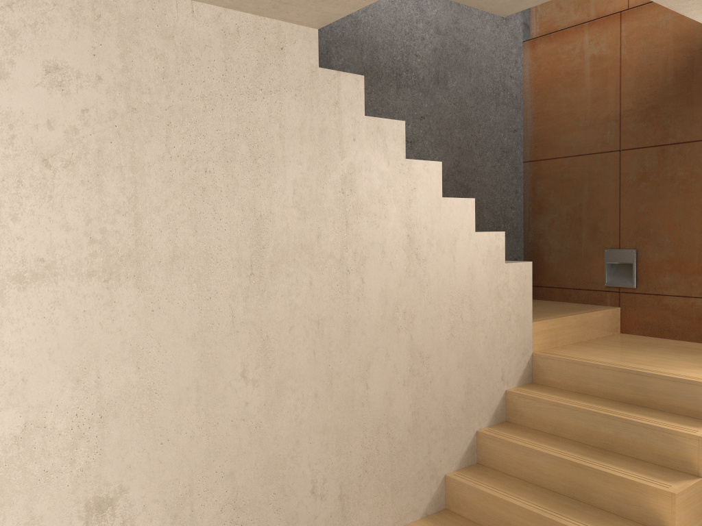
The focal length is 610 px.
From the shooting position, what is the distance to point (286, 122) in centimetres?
252

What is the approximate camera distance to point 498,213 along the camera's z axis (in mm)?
4606

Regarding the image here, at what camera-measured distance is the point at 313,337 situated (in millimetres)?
2633

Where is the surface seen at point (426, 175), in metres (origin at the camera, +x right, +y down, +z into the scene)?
(0.38, -0.43, 3.02)

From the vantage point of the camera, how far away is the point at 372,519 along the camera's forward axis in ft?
9.42

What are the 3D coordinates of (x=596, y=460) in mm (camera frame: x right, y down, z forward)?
(1152, 927, 2850)

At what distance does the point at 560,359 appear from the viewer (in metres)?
3.45

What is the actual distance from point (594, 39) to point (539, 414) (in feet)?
8.76

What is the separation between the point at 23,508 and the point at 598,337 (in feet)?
11.2

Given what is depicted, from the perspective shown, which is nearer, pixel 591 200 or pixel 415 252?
pixel 415 252

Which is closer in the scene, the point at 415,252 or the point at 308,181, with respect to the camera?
the point at 308,181

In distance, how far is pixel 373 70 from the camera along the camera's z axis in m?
3.82

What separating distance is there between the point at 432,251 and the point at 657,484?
55.9 inches

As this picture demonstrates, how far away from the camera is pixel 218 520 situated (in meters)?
2.38

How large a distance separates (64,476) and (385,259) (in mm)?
1580

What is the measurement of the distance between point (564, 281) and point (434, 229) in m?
1.90

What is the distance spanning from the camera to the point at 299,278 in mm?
2582

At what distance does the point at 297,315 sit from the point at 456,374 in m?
1.06

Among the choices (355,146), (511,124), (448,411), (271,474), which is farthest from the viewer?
(511,124)

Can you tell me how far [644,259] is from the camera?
405 cm

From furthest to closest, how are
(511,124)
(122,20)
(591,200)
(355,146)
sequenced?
(511,124) → (591,200) → (355,146) → (122,20)

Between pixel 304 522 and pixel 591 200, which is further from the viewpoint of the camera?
pixel 591 200

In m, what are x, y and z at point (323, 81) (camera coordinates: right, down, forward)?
(-0.12, -0.79, 2.63)
